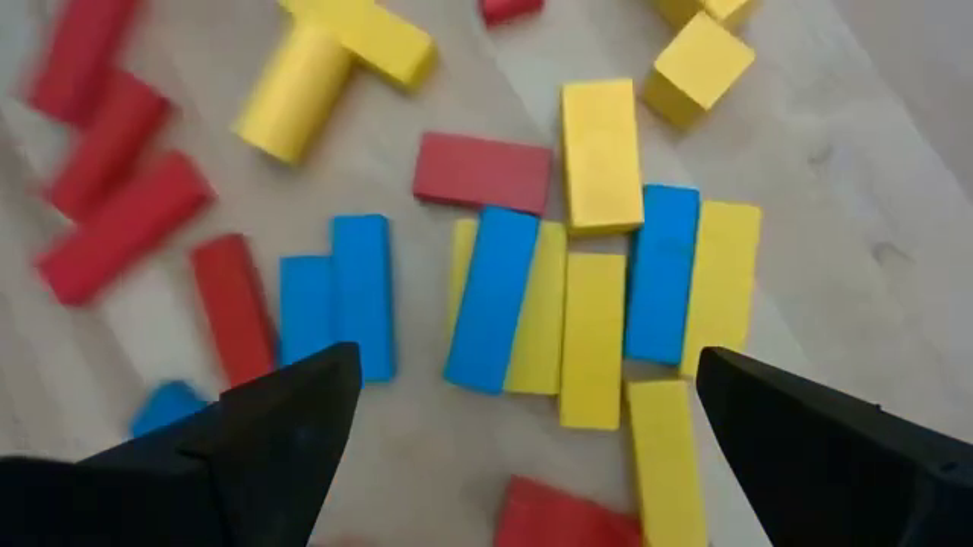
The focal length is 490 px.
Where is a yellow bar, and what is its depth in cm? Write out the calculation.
Position in the image: (727, 236)
Edges: (692, 287), (751, 294)
Apparent size = √((751 − 692)² + (294 − 287)²) = 59 px
True size ≈ 2.5 cm
Distance = focal length × true size ÷ apparent size = 490 × 2.5 ÷ 59 = 20.8 cm
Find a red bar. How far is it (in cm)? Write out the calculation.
Position in the image: (167, 195)
Edges: (52, 288), (197, 170)
Apparent size = √((197 − 52)² + (288 − 170)²) = 187 px
True size ≈ 9.5 cm
Distance = focal length × true size ÷ apparent size = 490 × 9.5 ÷ 187 = 24.9 cm
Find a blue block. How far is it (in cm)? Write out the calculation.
Position in the image: (478, 359)
Edges: (471, 389), (513, 212)
Apparent size = √((513 − 471)² + (389 − 212)²) = 182 px
True size ≈ 7.6 cm
Distance = focal length × true size ÷ apparent size = 490 × 7.6 ÷ 182 = 20.5 cm
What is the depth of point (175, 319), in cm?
25.0
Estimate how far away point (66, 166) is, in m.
0.246
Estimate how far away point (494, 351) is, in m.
0.204
